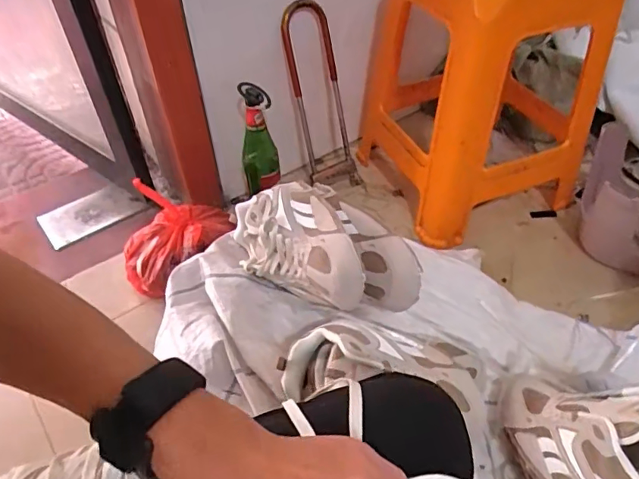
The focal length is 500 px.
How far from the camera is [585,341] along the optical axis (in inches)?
31.14

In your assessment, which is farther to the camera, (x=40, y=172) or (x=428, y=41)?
(x=40, y=172)

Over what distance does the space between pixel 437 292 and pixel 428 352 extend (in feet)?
0.535

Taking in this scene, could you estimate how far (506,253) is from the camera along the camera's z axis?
1.048m

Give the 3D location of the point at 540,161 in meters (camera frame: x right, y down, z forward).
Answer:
(0.421, -0.147, 0.940)

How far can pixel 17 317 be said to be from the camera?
9.89 inches

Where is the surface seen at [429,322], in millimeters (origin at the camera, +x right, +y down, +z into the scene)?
(172, 130, 767)

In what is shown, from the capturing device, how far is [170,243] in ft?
2.820

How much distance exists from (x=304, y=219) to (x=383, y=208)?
395 mm

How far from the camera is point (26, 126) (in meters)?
1.195

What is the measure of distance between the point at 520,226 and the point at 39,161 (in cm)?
111.9

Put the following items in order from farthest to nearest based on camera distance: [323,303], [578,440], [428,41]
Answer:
[428,41] → [323,303] → [578,440]

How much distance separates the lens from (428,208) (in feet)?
3.212

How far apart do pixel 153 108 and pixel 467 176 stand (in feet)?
1.986

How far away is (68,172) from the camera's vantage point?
3.822 ft

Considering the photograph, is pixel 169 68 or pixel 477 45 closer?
pixel 477 45

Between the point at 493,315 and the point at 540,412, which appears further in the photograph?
the point at 493,315

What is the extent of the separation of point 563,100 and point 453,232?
42.7cm

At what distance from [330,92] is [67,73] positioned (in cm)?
65.3

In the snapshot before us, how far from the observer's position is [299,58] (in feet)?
3.511

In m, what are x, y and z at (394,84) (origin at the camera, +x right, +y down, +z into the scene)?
(0.180, -0.368, 1.185)

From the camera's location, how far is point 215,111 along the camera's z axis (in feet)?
3.911

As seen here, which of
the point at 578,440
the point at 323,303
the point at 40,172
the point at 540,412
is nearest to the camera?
the point at 578,440
